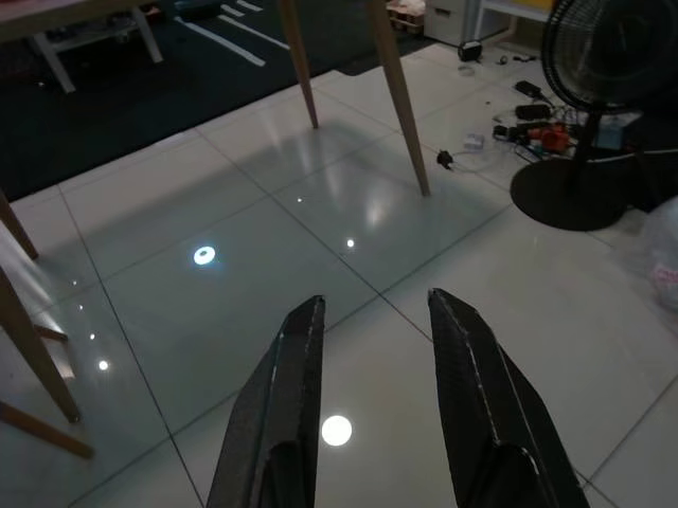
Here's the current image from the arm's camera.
Operator: What's the straight distance from pixel (x=357, y=292) over to pixel (x=101, y=369), in cm?
Robot: 64.1
Operator: Estimate the true distance between pixel (x=95, y=432) and pixel (x=70, y=459). In cm, please.
Robot: 6.2
Operator: For this image, is pixel (x=262, y=425) less than 3.3 cm away from the camera? True or false?
Robot: false
Operator: please estimate depth for pixel (x=95, y=432)
In cm, please.
Robot: 91.3
Operator: What's the z-distance of pixel (x=72, y=378) from the camera, in cm?
Robot: 100.9
Operator: what depth is pixel (x=101, y=369) at
In cm, please.
Robot: 101.8
